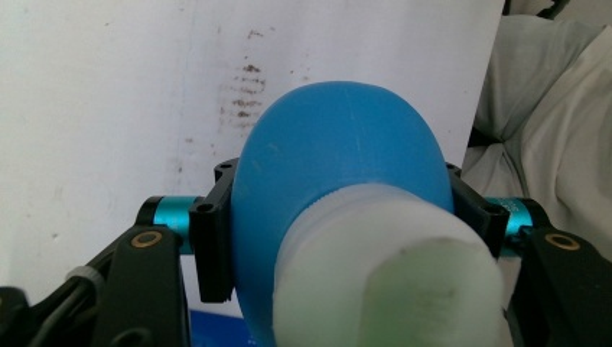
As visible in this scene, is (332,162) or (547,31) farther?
(547,31)

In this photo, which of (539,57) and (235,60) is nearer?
(235,60)

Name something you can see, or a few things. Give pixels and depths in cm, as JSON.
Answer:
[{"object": "blue bottle", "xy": [339, 158], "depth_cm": 7.8}]

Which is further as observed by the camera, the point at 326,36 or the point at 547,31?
the point at 547,31

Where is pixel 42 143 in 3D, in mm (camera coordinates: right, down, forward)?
(-259, -29, 306)

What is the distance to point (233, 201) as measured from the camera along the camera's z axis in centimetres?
8.8

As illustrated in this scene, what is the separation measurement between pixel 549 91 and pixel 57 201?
636mm

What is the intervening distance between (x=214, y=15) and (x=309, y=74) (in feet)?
0.349

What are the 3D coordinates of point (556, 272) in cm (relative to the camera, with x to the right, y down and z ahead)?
(5.1, 2.0, 6.4)

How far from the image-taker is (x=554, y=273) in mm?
63

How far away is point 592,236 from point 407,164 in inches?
19.18

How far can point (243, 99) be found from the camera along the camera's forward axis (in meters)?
0.312

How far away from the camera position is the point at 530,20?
453mm

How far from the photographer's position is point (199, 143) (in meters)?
0.316

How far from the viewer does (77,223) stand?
0.321 metres

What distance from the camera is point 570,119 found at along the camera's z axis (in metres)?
0.424

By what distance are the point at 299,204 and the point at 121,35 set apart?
0.312m

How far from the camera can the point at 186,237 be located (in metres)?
0.085
